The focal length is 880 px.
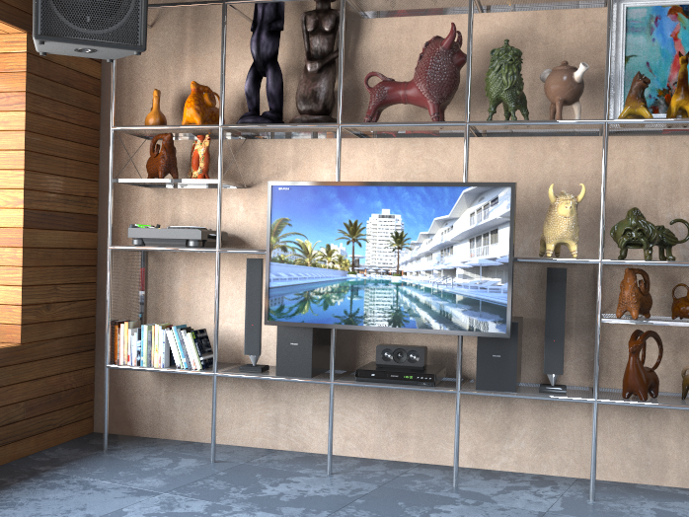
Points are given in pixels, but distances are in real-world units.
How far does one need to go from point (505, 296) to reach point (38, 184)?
2.21 metres

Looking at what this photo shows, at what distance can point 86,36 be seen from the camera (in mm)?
3558

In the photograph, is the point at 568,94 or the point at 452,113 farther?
the point at 452,113

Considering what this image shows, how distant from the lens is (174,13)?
4496mm

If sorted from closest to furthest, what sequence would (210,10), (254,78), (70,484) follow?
(70,484), (254,78), (210,10)

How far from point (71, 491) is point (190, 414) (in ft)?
3.43

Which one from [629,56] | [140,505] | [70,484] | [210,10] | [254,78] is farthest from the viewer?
[210,10]

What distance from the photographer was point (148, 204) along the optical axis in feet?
14.9

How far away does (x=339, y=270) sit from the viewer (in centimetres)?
377

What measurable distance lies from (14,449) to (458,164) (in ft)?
7.99

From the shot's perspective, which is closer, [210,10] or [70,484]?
[70,484]

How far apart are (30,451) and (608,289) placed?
9.10ft

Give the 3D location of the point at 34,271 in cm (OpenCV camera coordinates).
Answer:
(-145, 6, 406)

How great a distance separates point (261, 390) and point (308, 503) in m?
1.03

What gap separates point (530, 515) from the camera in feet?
11.1

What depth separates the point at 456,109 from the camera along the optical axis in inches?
163

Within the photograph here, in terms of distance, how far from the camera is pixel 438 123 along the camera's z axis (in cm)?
377

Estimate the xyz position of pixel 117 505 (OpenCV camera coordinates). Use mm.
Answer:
(-868, 947, 3317)

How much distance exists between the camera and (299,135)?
170 inches

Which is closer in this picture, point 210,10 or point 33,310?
point 33,310

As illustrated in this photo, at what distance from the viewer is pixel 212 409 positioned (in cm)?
404

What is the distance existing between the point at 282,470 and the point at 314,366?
0.49 metres

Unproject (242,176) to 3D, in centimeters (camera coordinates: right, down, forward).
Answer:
(-51, -41, 440)
